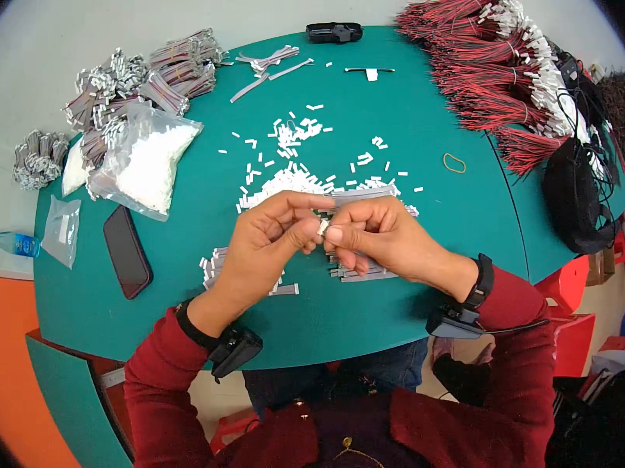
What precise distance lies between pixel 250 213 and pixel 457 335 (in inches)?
9.92

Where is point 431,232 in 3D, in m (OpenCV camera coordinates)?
(0.163, -0.002, 0.299)

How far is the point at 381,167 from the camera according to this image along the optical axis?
31.3cm

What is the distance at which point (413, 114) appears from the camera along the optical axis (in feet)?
1.06

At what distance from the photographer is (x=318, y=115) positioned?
0.33m

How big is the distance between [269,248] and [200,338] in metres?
0.13

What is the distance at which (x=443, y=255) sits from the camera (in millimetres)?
204

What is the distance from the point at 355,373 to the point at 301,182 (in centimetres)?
37.9

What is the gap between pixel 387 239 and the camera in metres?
0.20

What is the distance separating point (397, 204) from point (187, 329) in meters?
0.25

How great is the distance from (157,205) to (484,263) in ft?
1.47

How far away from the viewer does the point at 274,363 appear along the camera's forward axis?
11.20 inches

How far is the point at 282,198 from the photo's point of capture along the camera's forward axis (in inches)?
8.21

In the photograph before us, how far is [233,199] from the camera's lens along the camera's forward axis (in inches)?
12.50

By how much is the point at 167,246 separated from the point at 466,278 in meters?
0.39

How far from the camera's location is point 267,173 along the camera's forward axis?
1.058ft

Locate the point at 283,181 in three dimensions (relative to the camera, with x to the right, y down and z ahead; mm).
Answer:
(-39, -70, 315)

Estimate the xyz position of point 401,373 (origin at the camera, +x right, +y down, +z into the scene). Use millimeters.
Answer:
(187, 291, 414)
